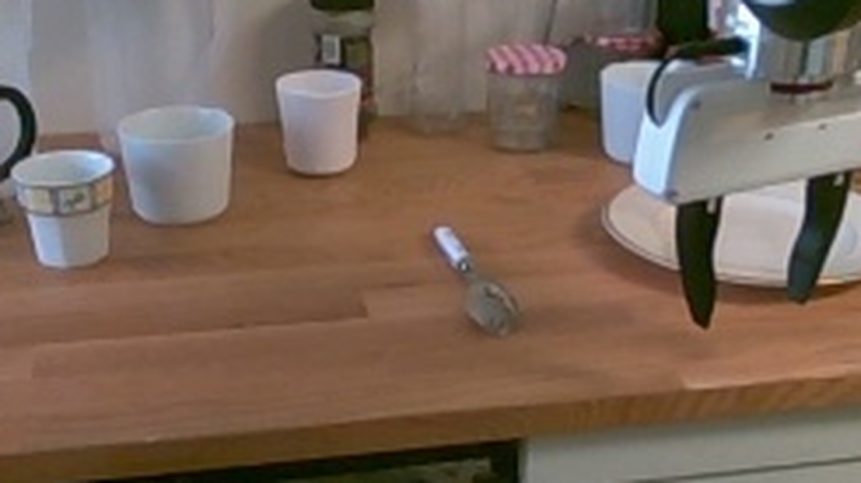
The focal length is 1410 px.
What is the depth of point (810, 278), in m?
0.951
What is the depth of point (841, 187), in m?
0.929
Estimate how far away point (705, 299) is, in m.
0.911
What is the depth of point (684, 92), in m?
0.833
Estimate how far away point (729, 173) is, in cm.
86.9
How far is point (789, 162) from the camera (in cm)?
88.8
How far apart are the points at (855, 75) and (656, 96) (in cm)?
13.6
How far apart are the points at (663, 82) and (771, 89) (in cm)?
7.3
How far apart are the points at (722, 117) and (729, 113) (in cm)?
0.5
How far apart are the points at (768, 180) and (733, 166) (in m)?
0.033
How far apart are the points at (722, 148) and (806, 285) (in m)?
0.151
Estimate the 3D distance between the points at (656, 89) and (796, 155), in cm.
11.7
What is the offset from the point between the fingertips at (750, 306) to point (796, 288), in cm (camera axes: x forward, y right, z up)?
1.6, 3.5, 1.2
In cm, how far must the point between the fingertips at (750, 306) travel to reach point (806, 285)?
4.3
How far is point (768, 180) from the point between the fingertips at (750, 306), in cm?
10.2
